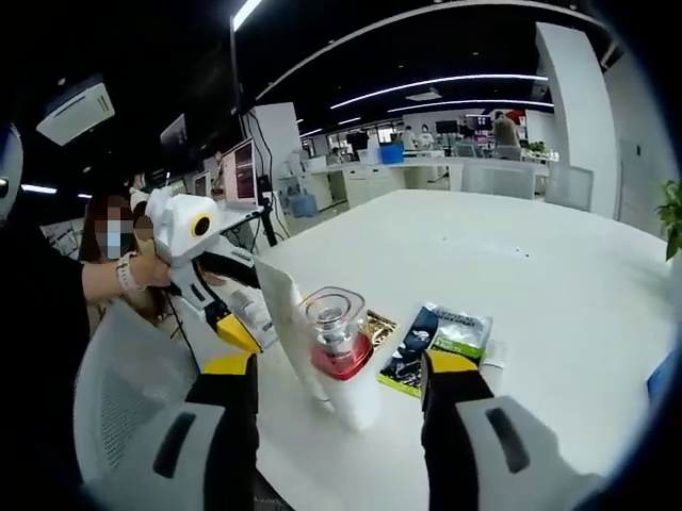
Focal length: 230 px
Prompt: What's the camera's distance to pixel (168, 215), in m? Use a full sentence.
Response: Pixel (168, 215) lies at roughly 0.181 meters from the camera.

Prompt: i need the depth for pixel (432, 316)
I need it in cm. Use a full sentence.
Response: Along the camera's viewing axis, pixel (432, 316) is 31.2 centimeters out.

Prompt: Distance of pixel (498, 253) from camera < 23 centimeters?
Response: No.

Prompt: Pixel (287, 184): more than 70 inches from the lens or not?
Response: Yes.

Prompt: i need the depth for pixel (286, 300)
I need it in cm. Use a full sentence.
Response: The z-distance from the camera to pixel (286, 300) is 14.4 centimeters.

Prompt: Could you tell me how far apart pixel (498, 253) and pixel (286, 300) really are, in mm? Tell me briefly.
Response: Straight-line distance, pixel (498, 253) to pixel (286, 300): 483 millimeters.

